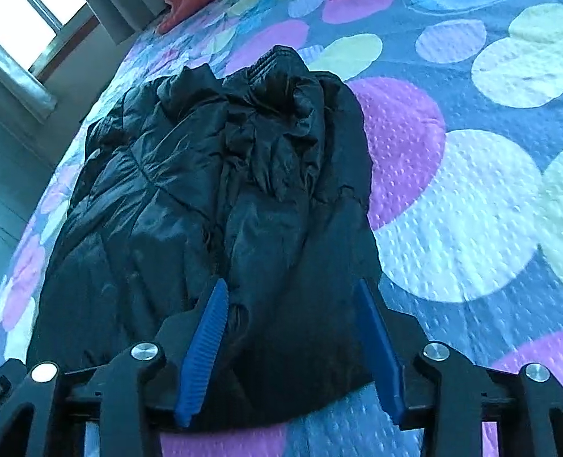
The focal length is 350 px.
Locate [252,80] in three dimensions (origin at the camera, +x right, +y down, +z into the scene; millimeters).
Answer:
(-24, -119, 264)

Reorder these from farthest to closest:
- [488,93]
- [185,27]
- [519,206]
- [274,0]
[185,27]
[274,0]
[488,93]
[519,206]

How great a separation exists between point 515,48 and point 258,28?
47.2 cm

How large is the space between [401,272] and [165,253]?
130 mm

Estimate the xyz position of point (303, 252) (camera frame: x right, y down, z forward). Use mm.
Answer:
(11, 12, 181)

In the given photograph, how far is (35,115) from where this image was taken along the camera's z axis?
1853 mm

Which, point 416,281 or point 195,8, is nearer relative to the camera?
point 416,281

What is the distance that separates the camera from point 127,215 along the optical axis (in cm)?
19.2

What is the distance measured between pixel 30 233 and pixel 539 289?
2.911 ft

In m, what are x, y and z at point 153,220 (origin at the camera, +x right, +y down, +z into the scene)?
(-0.068, -0.004, 0.178)

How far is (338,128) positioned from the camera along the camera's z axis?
0.735 ft

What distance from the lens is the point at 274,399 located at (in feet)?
0.54

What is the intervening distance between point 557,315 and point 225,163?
8.16 inches

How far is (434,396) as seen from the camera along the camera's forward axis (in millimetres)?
64

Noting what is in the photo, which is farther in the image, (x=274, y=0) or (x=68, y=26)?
(x=68, y=26)

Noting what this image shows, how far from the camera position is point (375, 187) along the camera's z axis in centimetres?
23.9

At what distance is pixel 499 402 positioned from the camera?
6.0cm

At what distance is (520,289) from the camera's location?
5.83 inches

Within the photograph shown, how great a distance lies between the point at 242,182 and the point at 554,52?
27.4cm

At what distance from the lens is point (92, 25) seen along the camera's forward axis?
61.90 inches

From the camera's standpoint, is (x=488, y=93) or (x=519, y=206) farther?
(x=488, y=93)

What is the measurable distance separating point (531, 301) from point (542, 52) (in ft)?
0.70

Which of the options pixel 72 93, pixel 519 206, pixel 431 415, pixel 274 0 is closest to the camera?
pixel 431 415
